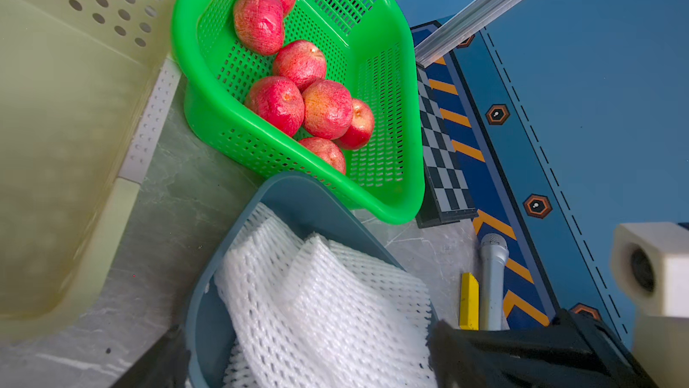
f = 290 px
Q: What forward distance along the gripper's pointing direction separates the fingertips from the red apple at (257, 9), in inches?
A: 11.0in
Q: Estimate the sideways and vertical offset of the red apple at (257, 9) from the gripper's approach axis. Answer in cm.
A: 5.7cm to the left, then 9.7cm up
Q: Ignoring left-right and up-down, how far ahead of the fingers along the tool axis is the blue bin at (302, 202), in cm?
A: 15.9cm
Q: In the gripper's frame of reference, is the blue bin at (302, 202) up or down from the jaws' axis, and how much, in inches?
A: 1.9in down
